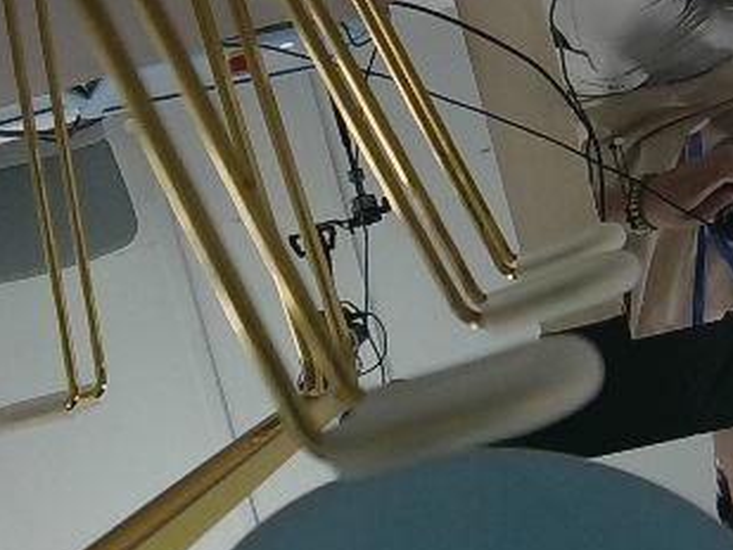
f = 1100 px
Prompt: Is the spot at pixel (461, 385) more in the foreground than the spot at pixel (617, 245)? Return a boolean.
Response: True

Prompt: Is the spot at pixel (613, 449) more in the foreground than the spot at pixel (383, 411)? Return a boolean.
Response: False

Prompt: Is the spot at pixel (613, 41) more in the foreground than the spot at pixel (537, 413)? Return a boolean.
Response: False

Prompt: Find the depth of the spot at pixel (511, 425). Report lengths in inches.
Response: 4.4in

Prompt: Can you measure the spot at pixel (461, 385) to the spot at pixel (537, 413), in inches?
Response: 0.3in

